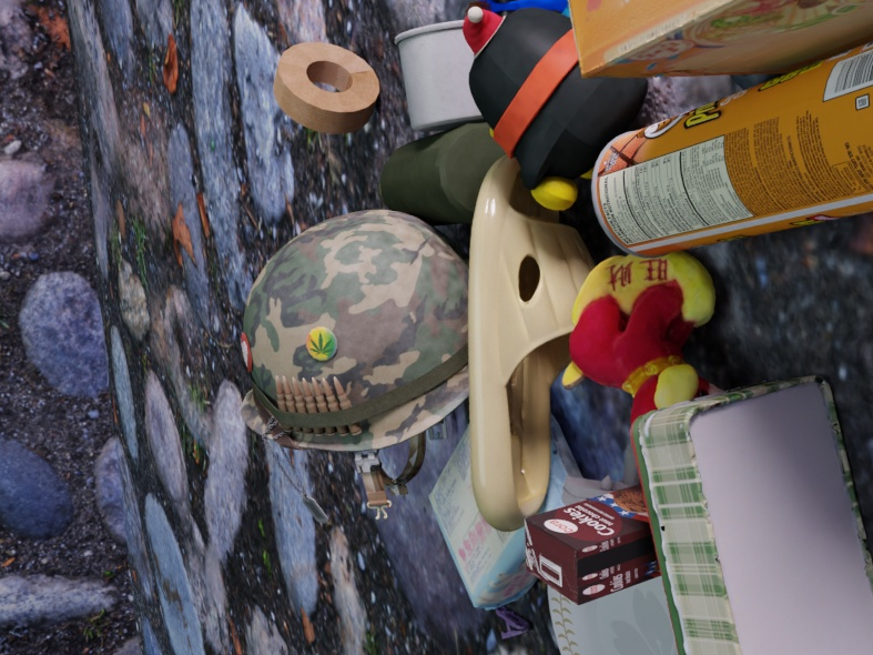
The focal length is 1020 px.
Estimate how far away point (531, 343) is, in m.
0.645
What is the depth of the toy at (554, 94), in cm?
63.0
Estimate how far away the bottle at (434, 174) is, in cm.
81.4
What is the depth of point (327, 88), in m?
0.934
